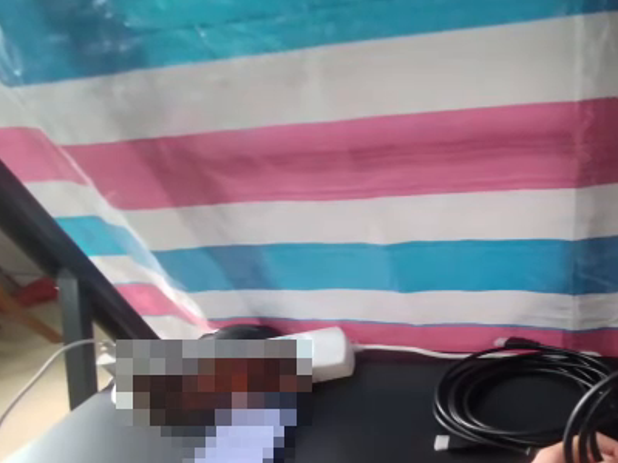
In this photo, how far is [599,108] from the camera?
332mm

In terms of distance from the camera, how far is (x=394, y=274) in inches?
19.33

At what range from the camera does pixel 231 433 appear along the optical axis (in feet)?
1.492

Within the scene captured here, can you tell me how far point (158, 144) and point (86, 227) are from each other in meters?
0.348

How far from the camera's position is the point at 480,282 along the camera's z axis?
0.448m

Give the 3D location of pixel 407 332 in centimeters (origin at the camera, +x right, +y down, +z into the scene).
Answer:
(10.0, 14.0, 53.2)

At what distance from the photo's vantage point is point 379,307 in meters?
0.530

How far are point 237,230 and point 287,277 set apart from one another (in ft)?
0.248

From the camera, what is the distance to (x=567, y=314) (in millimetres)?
421

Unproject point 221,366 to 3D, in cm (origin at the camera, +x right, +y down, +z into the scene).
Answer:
(-8.8, 17.1, 50.3)

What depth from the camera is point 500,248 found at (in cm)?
41.8

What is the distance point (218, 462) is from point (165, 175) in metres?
0.336

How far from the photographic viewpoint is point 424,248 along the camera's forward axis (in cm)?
45.3

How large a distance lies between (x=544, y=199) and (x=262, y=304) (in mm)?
371

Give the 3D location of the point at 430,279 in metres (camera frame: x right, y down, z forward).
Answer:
(0.112, 0.055, 0.474)

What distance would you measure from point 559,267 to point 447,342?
0.177m

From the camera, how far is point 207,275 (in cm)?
60.9

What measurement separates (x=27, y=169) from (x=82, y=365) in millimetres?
310
